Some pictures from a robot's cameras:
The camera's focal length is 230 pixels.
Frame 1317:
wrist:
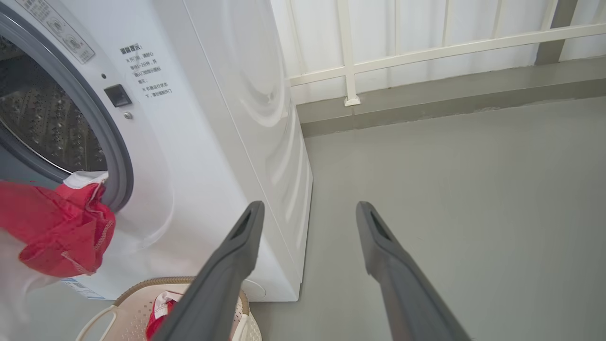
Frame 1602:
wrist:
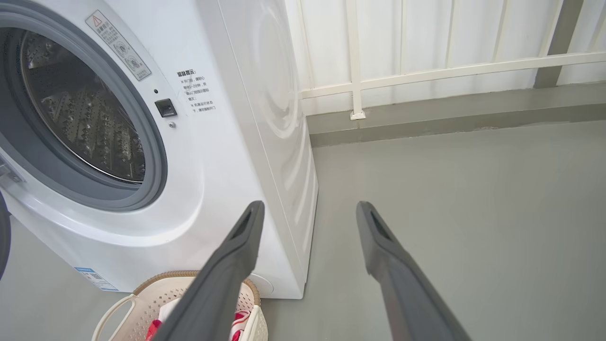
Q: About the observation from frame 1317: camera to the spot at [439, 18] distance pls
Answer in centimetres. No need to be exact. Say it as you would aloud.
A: ninety-four centimetres
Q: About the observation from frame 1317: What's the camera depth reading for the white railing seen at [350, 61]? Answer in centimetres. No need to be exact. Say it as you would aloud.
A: one hundred two centimetres
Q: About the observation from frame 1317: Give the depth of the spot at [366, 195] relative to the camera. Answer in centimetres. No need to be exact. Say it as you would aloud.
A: seventy-three centimetres
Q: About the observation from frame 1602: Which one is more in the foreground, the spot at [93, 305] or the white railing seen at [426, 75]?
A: the spot at [93, 305]
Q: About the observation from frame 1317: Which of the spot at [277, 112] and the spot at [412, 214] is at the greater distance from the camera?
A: the spot at [412, 214]
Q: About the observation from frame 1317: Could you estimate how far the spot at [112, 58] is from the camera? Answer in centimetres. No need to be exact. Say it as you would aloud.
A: twenty centimetres
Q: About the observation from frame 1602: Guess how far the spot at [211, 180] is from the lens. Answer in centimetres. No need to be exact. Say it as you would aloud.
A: thirty-four centimetres
